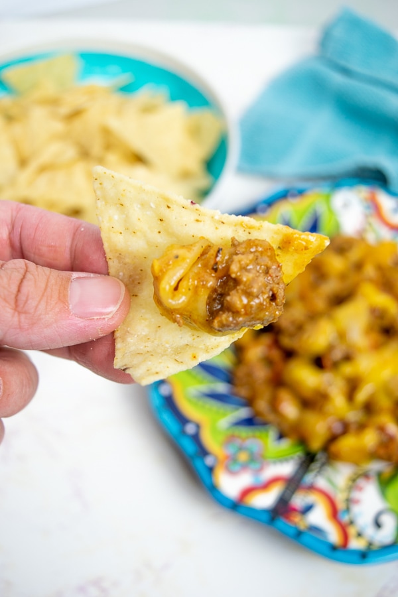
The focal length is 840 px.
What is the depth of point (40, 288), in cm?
21.0
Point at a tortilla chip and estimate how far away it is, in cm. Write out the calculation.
Position in the image: (147, 240)
Edge pixels: (141, 383), (191, 202)
Size in pixels = √((191 − 141)² + (383 − 202)²) = 188 px
Real size ≈ 4.9 cm
Distance = focal length × real size / size in pixels = 840 × 4.9 / 188 = 21.9 cm
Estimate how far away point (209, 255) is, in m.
0.207
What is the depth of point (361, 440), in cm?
29.0
